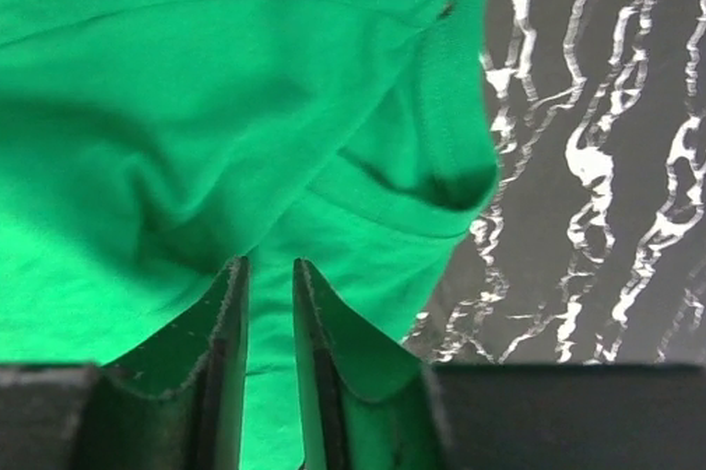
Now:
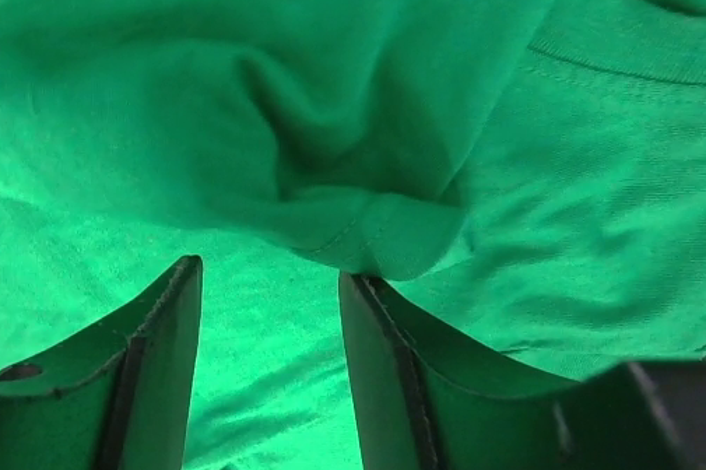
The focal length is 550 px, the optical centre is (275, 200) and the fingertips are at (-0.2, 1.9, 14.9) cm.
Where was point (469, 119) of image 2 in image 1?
[264, 219]
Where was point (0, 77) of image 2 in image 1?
out of view
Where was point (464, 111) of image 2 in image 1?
[263, 214]
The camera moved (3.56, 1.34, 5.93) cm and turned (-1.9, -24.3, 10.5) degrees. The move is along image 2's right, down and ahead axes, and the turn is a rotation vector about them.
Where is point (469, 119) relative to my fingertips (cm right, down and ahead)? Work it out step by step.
Match in image 1: (264, 219)
Lens distortion: small
Corrected for the turn = (264, 219) rotated by (1.9, 24.3, -10.5) degrees = (511, 180)
Disparity in y = 180 - 119 = 61 px
Pixels from centre = 180 - 200 = -20 px
Depth = (focal length · move down - pixels from centre · move ahead) / disparity = (550 · 1.34 - (-20) · 5.93) / 61 = (737 - (-118.6)) / 61 = 855.6 / 61 = 14.0 cm
Right of the camera = (x - centre x) · depth / focal length = (469 - 275) · 14.0 / 550 = 4.9 cm
Down from the camera = (y - centre y) · depth / focal length = (119 - 200) · 14.0 / 550 = -2.1 cm
Offset = (right, down, depth) - fingertips = (4.9, -2.1, 14.0) - (-0.2, 1.9, 14.9) = (5.1, -4.0, -0.9) cm
Would the fingertips close on that exact spot? no
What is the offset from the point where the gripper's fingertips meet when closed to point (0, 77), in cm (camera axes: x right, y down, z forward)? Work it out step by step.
Match in image 1: out of view, so can't triangulate
Depth ≈ 13.0 cm
Right of the camera = (x - centre x) · depth / focal length = (0 - 275) · 13.0 / 550 = -6.5 cm
Down from the camera = (y - centre y) · depth / focal length = (77 - 200) · 13.0 / 550 = -2.9 cm
Offset = (right, down, depth) - fingertips = (-6.5, -2.9, 13.0) - (-0.2, 1.9, 14.9) = (-6.3, -4.8, -1.9) cm
Would the fingertips close on that exact spot? no
